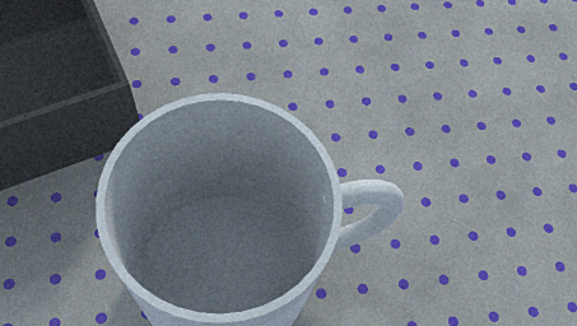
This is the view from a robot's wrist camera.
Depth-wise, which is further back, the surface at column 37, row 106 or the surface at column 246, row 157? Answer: surface at column 37, row 106
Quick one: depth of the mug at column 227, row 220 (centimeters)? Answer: 32.1
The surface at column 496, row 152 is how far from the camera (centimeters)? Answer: 35.7
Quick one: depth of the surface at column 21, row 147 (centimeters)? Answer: 29.5
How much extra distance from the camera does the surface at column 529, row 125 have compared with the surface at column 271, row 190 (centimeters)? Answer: 6.6
